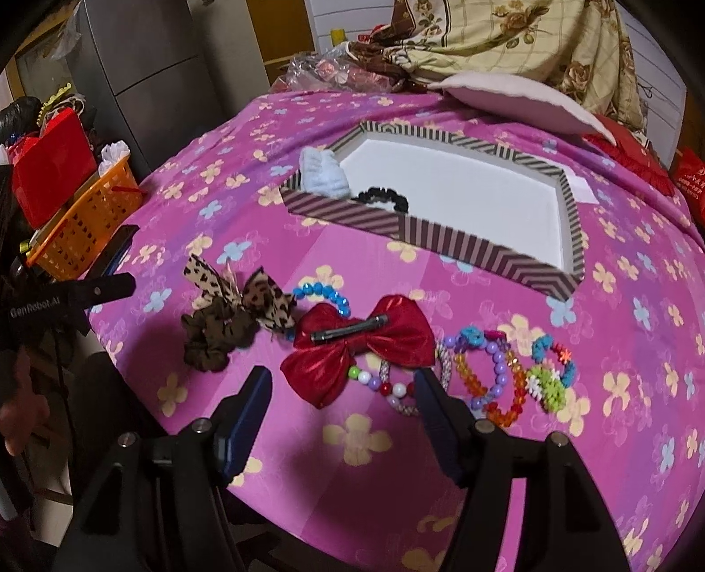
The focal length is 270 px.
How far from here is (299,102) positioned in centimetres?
65.4

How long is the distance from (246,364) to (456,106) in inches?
26.33

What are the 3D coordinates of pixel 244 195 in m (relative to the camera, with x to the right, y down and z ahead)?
(-0.159, -0.137, 0.368)

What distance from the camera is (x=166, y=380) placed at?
202 mm

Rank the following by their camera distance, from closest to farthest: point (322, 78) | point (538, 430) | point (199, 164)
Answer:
point (538, 430), point (199, 164), point (322, 78)

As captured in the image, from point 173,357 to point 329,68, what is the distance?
41.32 inches

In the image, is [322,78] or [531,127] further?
[322,78]

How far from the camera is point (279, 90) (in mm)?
851

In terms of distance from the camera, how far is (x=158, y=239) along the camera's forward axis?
1.124 ft

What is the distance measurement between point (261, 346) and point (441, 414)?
0.559ft

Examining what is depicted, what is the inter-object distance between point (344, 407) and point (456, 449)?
12.4cm

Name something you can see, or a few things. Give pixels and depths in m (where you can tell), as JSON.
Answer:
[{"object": "red bow", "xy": [361, 348]}, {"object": "black scrunchie", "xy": [384, 197], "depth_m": 0.303}, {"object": "blue scrunchie", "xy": [326, 177], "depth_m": 0.286}, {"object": "brown scrunchie", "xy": [214, 337], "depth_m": 0.199}, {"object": "striped box", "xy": [442, 246], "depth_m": 0.243}]

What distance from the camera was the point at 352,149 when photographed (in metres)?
0.397

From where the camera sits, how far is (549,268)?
188 mm

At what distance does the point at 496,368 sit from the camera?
177mm

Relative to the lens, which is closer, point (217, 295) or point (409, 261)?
point (217, 295)

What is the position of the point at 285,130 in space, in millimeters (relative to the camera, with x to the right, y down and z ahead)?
(-145, -351, 528)

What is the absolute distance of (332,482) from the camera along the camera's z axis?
0.146 m
